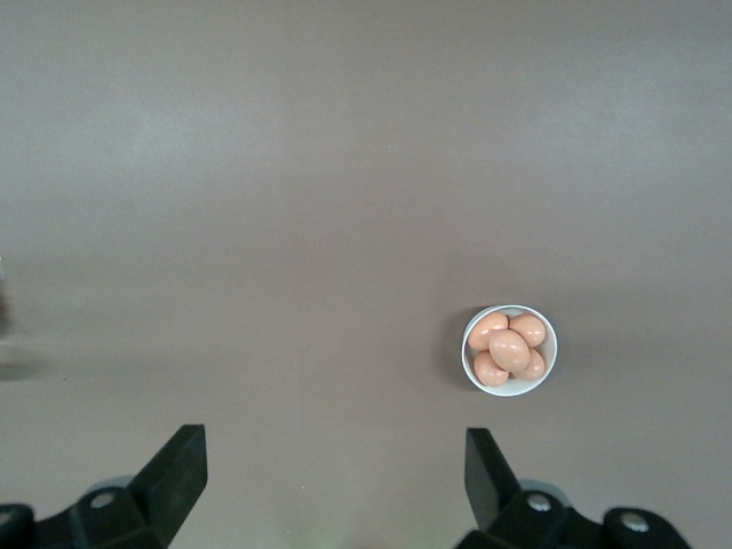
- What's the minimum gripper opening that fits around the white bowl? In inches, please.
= 4.5
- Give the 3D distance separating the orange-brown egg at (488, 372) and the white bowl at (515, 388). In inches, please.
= 1.9
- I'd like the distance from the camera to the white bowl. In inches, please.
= 22.1
